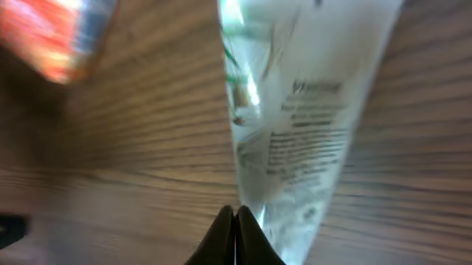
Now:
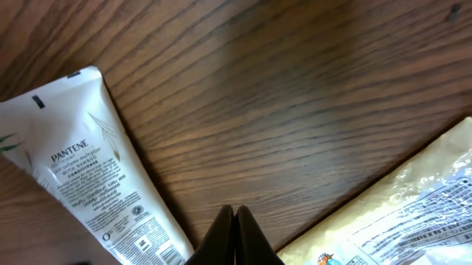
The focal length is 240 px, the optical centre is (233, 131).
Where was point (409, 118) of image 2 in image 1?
out of view
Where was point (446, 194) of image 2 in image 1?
out of view
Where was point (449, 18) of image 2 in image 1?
out of view
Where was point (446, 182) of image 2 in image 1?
out of view
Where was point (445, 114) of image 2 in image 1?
out of view
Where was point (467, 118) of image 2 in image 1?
out of view
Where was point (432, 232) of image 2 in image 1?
out of view
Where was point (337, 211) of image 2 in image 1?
out of view
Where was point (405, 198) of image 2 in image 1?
out of view
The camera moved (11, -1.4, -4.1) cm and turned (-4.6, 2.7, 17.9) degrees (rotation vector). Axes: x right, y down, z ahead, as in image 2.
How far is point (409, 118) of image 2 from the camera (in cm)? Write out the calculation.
Same point in image 1: out of view, so can't triangulate
Estimated depth ≈ 13.6 cm
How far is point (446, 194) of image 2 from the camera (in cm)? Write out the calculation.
Same point in image 1: out of view, so can't triangulate
Estimated depth ≈ 13.9 cm
